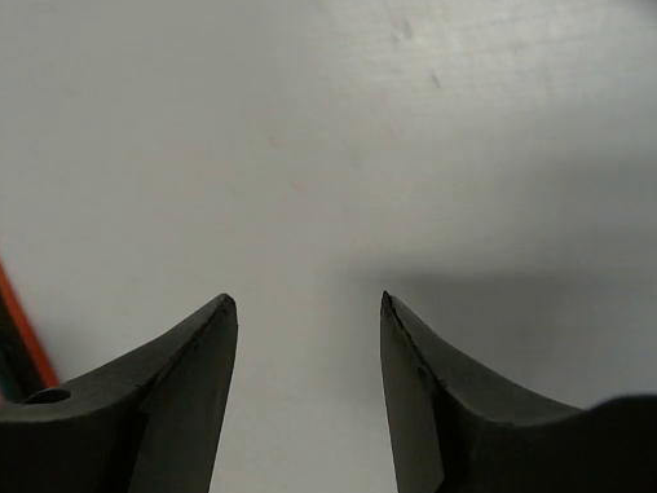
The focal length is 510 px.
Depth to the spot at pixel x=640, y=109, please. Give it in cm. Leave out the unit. 17.3
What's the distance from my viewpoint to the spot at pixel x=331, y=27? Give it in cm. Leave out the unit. 20.9
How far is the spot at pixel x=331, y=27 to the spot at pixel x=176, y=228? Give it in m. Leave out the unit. 0.128
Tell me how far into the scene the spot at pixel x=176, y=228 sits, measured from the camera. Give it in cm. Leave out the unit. 26.7
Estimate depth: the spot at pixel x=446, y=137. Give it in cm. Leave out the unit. 20.2
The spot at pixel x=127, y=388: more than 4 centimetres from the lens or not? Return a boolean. true
